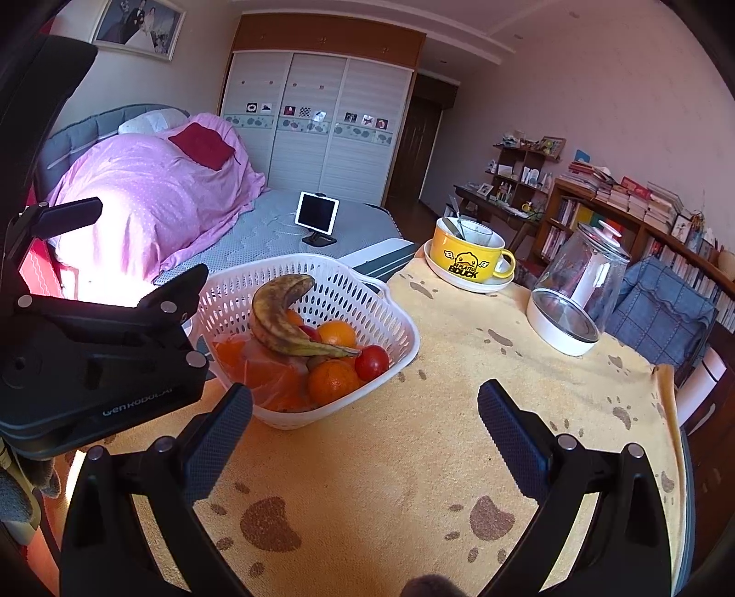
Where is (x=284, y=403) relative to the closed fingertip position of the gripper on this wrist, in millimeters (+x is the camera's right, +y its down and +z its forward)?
(-59, 35, 58)

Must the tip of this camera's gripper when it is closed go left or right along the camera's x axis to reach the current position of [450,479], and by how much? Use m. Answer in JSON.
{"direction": "right", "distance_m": 0.069}

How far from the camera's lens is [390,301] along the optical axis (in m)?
0.260

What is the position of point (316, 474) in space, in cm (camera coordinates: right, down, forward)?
(-3.6, 12.6, 17.8)

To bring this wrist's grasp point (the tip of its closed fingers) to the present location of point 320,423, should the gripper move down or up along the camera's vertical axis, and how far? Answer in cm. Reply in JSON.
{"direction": "down", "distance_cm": 6.4}

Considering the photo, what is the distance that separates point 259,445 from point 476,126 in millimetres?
4260

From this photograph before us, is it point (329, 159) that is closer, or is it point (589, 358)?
point (589, 358)

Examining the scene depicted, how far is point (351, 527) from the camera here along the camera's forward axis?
0.483 feet

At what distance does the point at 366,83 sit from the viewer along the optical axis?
2.708 meters

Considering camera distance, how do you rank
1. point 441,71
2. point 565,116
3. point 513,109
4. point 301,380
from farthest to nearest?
1. point 441,71
2. point 513,109
3. point 565,116
4. point 301,380

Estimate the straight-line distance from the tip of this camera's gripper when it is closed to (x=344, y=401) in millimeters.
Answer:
45

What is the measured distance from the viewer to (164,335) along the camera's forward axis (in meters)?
0.084

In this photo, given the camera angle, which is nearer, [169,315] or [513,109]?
[169,315]

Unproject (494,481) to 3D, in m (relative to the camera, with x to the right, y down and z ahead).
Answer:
(0.113, 0.155, 0.191)

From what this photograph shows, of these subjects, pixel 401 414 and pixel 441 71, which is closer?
pixel 401 414

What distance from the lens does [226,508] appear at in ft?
0.443

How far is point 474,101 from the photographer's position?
10.529 ft

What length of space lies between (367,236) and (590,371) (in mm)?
1397

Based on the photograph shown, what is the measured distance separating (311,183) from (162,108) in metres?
2.182

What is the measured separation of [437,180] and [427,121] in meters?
1.377

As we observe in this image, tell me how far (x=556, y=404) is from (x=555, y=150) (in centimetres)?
237.6

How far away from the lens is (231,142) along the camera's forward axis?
1.692 m

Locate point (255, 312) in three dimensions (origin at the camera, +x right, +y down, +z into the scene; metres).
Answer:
(-0.085, 0.008, 0.209)

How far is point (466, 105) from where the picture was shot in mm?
3443

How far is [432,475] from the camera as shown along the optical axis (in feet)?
0.636

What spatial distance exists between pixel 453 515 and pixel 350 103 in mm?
3751

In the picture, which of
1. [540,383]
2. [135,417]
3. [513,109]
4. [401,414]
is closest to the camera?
[135,417]
